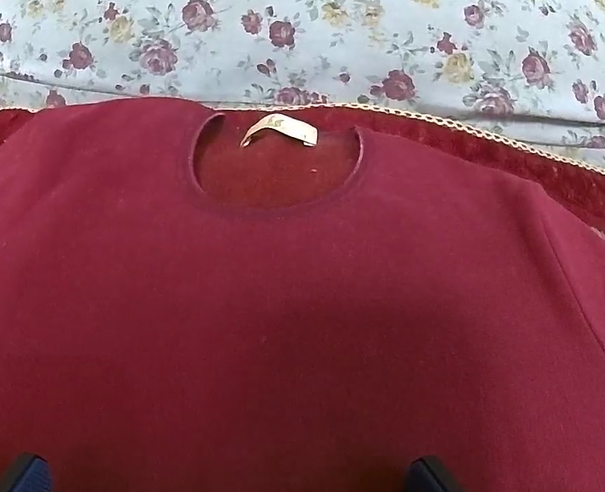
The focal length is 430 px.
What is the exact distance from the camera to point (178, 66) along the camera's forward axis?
0.32 meters

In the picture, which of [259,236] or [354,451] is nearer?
[354,451]

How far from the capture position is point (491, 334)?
151 millimetres

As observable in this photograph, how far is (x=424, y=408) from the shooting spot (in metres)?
0.13

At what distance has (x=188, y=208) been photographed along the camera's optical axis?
0.631ft

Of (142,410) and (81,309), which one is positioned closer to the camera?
(142,410)

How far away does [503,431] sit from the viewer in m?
0.12

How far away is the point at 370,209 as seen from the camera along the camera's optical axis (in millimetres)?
202

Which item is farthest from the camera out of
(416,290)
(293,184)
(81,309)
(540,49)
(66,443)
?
(540,49)

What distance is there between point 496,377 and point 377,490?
60 millimetres

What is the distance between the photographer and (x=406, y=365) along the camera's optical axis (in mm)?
139

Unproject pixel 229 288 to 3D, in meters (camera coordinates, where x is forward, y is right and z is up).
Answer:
(0.158, -0.027, -0.016)

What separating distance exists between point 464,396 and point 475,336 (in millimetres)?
27

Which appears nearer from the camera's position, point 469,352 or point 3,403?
point 3,403

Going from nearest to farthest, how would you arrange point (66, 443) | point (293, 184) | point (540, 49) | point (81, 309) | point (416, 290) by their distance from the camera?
point (66, 443), point (81, 309), point (416, 290), point (293, 184), point (540, 49)

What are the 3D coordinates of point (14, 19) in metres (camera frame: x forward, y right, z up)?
(0.301, -0.254, 0.237)

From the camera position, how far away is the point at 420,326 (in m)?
0.15

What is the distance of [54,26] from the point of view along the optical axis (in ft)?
1.00

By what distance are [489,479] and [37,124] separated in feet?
0.99

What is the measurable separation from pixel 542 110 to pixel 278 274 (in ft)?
0.89

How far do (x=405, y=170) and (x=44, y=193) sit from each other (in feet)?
0.63

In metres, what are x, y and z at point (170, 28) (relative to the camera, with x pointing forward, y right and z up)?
(0.304, -0.096, 0.182)

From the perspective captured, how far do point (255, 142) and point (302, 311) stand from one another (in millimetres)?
136
